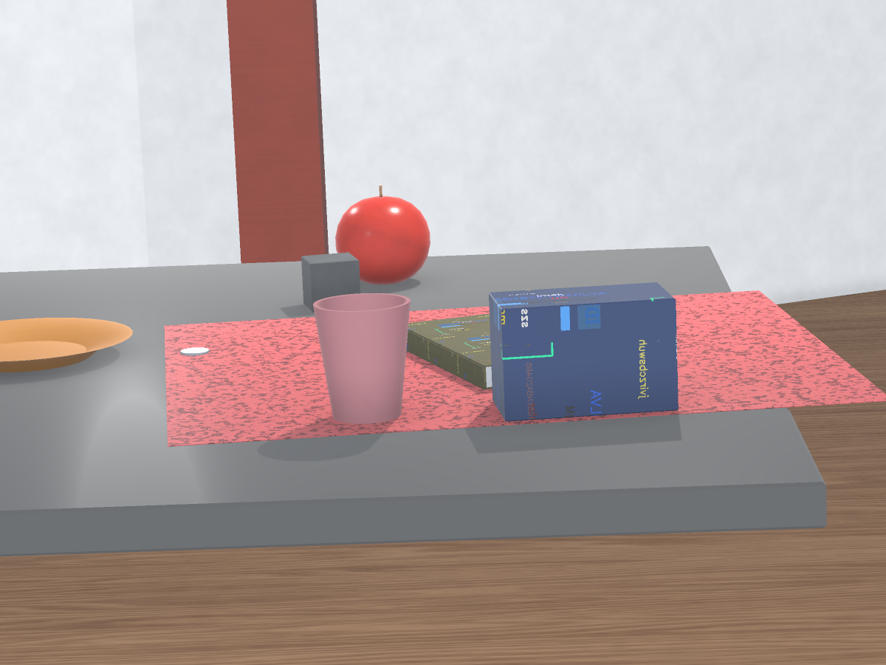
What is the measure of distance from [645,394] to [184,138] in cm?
304.5

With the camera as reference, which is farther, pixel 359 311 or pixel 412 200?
pixel 412 200

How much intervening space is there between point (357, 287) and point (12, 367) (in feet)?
1.095

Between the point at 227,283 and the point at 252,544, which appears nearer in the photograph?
the point at 252,544

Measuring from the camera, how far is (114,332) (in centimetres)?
217.6

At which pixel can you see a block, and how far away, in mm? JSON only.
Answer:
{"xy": [329, 276], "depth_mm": 2290}

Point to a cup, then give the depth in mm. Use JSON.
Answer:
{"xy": [364, 354], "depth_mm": 1869}

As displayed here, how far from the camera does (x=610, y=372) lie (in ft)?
6.153

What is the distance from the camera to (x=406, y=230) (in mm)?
2371

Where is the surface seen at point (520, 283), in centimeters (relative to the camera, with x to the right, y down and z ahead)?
(6.7, -4.3, 238.8)

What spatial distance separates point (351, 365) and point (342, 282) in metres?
0.426

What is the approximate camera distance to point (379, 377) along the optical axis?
187.7cm

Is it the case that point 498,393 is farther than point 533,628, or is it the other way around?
point 533,628

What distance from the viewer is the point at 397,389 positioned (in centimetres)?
189.1

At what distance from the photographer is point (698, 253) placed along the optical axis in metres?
2.498

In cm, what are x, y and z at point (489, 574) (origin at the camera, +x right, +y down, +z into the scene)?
(6.3, 32.4, 366.9)

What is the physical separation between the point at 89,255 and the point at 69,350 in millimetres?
2669

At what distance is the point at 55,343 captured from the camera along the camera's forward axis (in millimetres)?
2189

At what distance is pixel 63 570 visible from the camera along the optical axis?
3.772 metres
